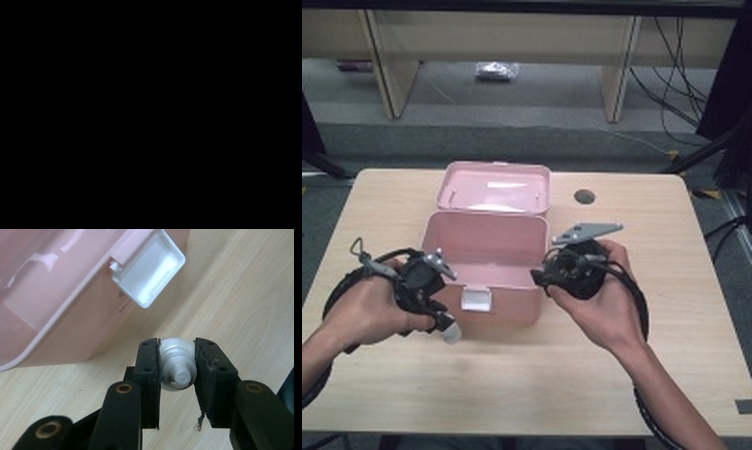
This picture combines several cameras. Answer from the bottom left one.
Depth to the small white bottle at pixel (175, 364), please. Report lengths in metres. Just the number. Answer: 0.082
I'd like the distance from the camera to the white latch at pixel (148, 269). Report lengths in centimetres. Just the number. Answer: 13.6
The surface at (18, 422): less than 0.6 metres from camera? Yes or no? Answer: yes
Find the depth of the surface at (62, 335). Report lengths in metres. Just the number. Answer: 0.130
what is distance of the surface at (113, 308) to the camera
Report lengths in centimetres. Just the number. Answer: 18.1
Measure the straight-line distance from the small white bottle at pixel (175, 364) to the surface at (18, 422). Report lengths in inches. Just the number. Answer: 9.0
